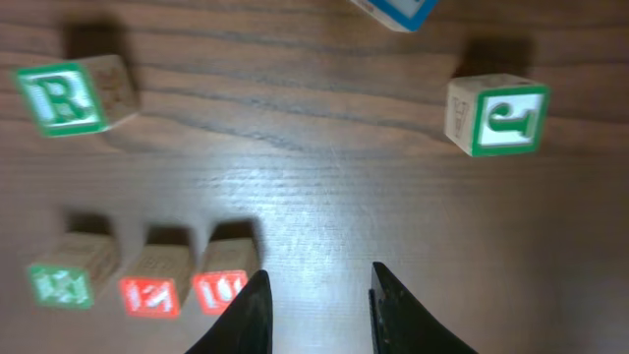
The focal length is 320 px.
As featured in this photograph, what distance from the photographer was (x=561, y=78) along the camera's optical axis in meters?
0.159

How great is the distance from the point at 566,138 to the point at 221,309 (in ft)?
0.710

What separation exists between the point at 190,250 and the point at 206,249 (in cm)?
1.7

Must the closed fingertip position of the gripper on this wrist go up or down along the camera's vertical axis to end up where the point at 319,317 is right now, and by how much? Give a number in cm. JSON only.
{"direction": "down", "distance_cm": 6.8}

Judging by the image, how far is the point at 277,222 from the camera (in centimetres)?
19.7

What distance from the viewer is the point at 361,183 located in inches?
7.27

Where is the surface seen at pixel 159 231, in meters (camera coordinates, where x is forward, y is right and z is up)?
(0.200, -0.096, -0.035)

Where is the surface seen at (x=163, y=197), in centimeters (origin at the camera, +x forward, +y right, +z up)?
(18.9, -8.8, -1.3)

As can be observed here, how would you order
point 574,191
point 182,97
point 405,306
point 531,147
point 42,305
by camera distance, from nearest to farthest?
1. point 405,306
2. point 531,147
3. point 182,97
4. point 574,191
5. point 42,305

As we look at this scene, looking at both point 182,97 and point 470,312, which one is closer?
point 182,97

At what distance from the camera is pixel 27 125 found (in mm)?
170

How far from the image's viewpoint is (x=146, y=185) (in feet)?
0.610

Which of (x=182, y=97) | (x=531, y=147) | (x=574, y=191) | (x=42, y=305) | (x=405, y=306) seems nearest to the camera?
(x=405, y=306)

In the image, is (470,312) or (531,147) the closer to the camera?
(531,147)

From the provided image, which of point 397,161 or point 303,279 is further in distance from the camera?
point 303,279

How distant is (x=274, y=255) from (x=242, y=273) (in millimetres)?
35

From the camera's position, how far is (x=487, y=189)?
7.33 inches

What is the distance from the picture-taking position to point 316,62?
0.513 feet

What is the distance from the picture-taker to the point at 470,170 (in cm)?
18.1

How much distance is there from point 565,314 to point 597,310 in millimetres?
21

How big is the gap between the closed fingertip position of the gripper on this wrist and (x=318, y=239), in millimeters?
107

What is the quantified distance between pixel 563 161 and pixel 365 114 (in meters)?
0.117

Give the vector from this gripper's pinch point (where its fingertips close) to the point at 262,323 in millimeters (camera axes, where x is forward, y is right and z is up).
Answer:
(-15, -12, -2)

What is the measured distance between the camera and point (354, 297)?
224mm

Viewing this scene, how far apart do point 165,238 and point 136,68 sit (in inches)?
4.08

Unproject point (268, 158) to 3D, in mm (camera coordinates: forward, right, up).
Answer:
(179, -24, 9)

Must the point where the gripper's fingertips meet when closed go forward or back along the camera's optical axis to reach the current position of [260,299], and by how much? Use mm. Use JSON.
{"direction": "back", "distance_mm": 17}
